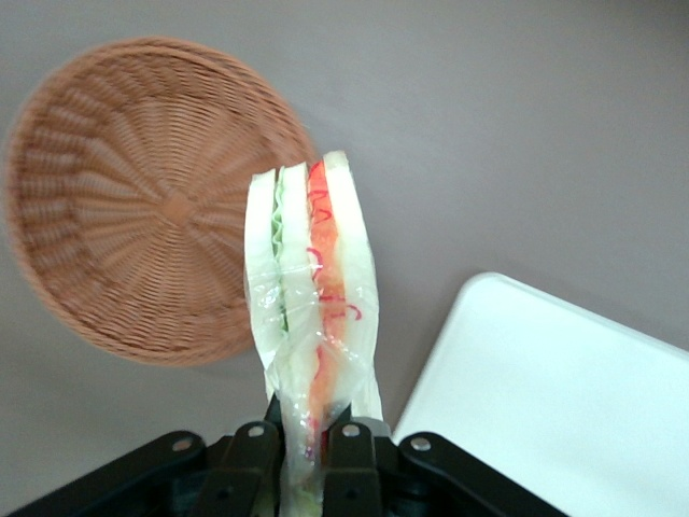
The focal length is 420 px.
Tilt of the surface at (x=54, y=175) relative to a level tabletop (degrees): 55
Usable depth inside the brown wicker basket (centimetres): 4.5
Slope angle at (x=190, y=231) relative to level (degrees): 1
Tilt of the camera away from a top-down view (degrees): 8
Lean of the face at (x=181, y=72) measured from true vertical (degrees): 29
